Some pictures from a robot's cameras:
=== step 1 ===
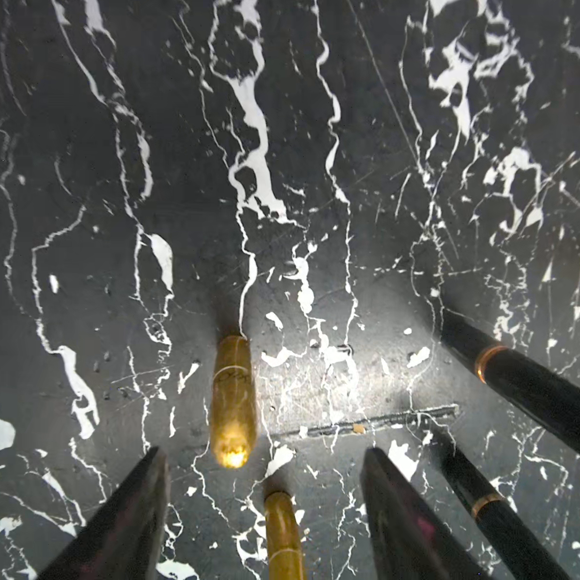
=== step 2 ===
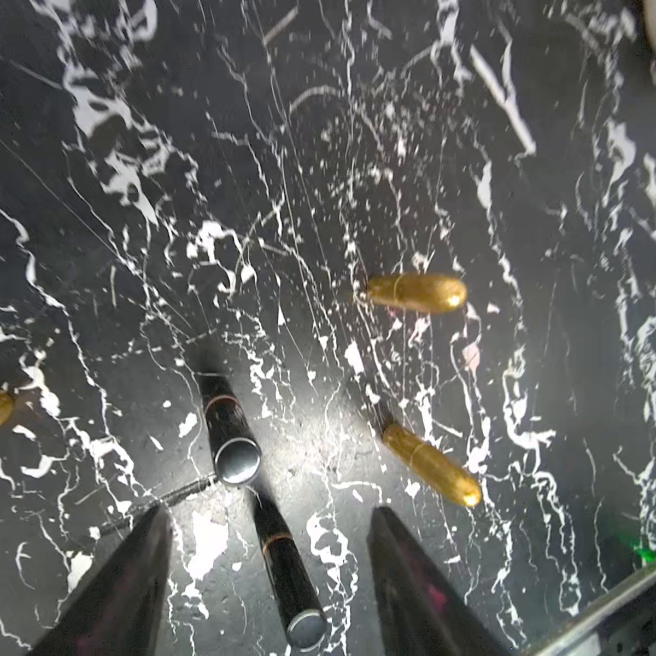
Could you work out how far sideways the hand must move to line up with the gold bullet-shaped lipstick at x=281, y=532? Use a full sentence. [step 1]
Relative to the jaws, the side-to-side position of the gold bullet-shaped lipstick at x=281, y=532 is 6 millimeters right.
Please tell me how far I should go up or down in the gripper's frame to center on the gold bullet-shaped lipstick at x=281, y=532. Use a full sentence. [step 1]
In the end effector frame, the vertical misalignment between the approach axis and the gold bullet-shaped lipstick at x=281, y=532 is 105 millimeters down.
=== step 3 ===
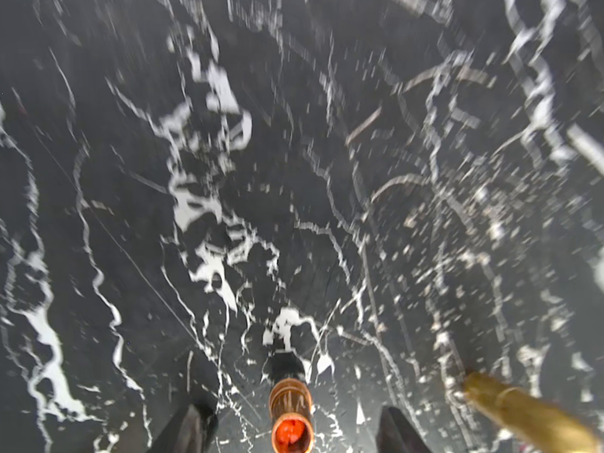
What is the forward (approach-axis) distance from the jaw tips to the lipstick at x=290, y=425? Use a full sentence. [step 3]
Depth-wise, along the approach, the lipstick at x=290, y=425 lies in front of the fingers by 26 millimeters.
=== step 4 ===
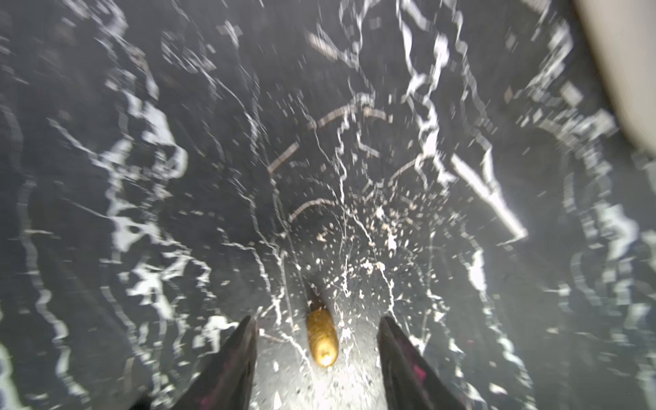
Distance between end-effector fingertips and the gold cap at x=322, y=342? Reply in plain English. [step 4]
Distance from the fingertips to the gold cap at x=322, y=342: 37 millimeters.
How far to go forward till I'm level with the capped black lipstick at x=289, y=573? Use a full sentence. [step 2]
Along where the gripper points, the separation between its tips and the capped black lipstick at x=289, y=573 is 49 millimeters.
